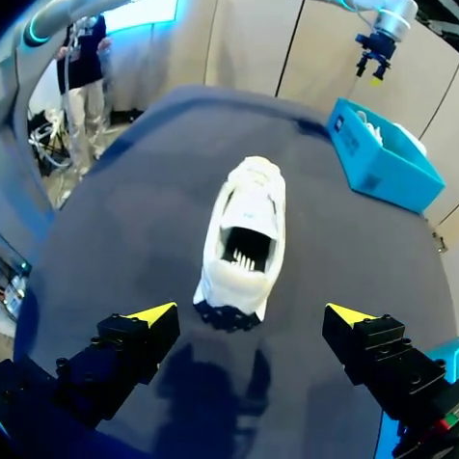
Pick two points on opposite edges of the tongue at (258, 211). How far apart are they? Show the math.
Physical span ≈ 5.7 cm
Edge pixels: (228, 205), (275, 215)
Span in the image = √((275 - 228)² + (215 - 205)²) = 48 px
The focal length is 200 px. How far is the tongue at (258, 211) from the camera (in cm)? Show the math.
Distance = focal length × physical span / span in the image = 200 × 5.7 / 48 = 23.8 cm
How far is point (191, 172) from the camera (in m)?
0.39
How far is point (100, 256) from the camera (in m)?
0.25
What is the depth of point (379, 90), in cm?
118.4
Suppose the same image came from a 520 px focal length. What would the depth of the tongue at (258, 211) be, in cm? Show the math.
Distance = focal length × physical span / span in the image = 520 × 5.7 / 48 = 61.8 cm
